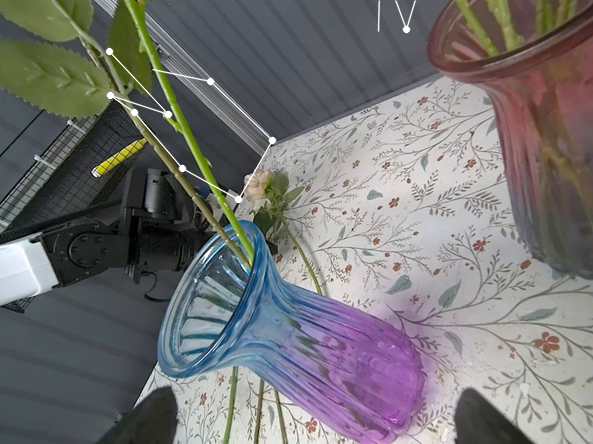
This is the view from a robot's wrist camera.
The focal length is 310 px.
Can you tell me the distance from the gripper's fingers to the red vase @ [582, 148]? 0.195 metres in a straight line.
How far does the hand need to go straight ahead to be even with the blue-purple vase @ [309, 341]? Something like 0.100 metres.
